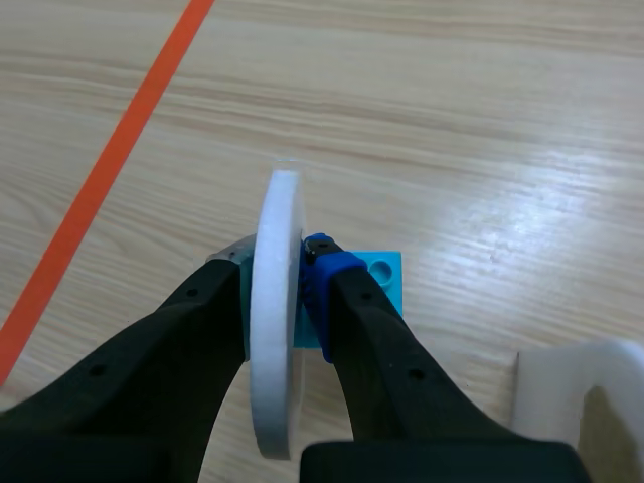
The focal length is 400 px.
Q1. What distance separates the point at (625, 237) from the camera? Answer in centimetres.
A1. 17.3 centimeters

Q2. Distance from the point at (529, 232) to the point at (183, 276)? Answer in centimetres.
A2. 17.1 centimeters

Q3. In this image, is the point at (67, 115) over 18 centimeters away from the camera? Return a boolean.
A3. True

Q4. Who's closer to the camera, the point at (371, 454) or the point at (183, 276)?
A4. The point at (371, 454)

